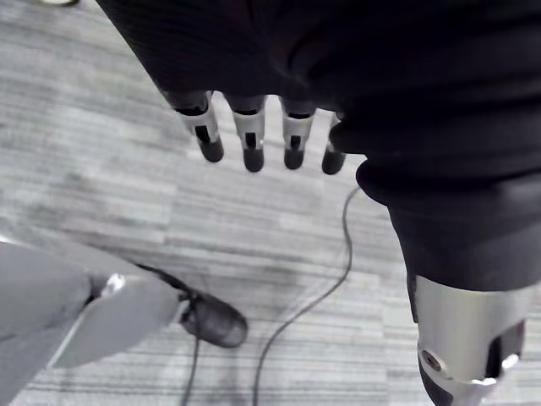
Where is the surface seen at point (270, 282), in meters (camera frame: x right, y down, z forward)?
(-0.015, 0.147, 0.528)

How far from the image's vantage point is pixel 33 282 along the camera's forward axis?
11.9 cm

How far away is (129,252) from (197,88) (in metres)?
0.460

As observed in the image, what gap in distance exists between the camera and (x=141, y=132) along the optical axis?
1.822 ft

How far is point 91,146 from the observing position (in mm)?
517

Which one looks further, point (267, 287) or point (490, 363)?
point (267, 287)

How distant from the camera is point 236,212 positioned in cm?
55.7

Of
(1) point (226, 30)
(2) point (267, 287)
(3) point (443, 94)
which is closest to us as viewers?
(3) point (443, 94)

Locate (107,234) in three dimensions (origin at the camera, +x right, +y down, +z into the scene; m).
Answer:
(-0.312, 0.042, 0.473)

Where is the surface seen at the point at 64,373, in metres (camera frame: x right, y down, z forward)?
(-0.330, 0.251, 0.396)

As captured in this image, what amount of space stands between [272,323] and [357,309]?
0.192 metres

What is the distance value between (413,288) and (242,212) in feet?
1.615

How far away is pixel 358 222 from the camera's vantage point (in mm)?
641

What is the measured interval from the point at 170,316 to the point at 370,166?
0.336 metres

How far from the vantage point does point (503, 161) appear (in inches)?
1.83

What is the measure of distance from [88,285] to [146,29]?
15.3cm

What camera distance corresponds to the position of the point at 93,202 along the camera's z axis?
485 millimetres

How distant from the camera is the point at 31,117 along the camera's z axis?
50.5cm

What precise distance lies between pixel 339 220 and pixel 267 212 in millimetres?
182

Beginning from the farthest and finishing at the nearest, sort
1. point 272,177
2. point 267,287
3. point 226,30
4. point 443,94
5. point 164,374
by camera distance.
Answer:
point 272,177 → point 267,287 → point 164,374 → point 226,30 → point 443,94

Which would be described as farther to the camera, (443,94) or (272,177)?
(272,177)

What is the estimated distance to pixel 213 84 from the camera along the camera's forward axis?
0.317 feet

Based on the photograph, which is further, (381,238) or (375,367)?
(381,238)
